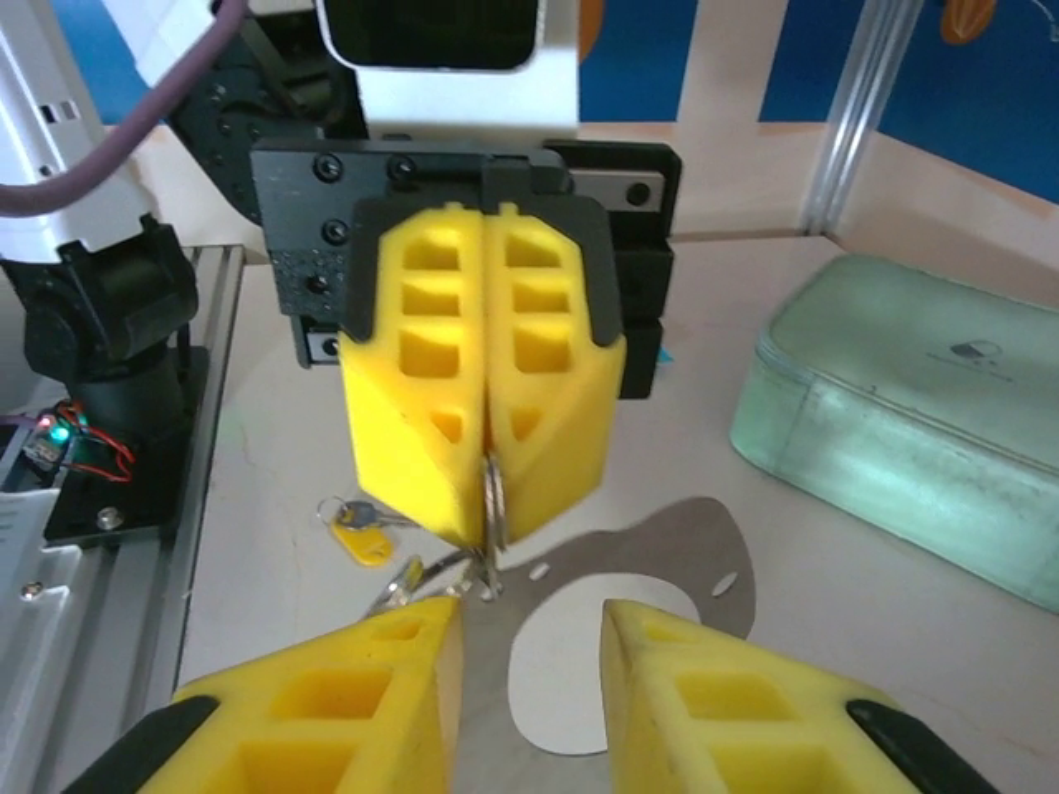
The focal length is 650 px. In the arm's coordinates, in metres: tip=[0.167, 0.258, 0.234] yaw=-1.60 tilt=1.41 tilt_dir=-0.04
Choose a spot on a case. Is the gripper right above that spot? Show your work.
Case: pixel (910, 430)
Spot straight below the gripper: below the picture
Error right in the picture ≈ 0.235 m
Error up in the picture ≈ 0.245 m
Picture right, in the arm's axes = (cos(yaw), sin(yaw)) = (cos(-1.60), sin(-1.60)) = (-0.029, -1.000)
Picture up, in the arm's axes = (-sin(yaw), cos(yaw)) = (1.000, -0.029)
Move = error right · picture right + error up · picture up = 0.235 · (-0.029, -1.000) + 0.245 · (1.000, -0.029) = (0.238, -0.242) m
Goal = tip + move = (0.167, 0.258) + (0.238, -0.242) = (0.405, 0.016) m
Length of the move = √(0.238² + (-0.242)²) = 0.339 m
Lined up (within 0.02 m)? 0.339 ≥ 0.02, so no
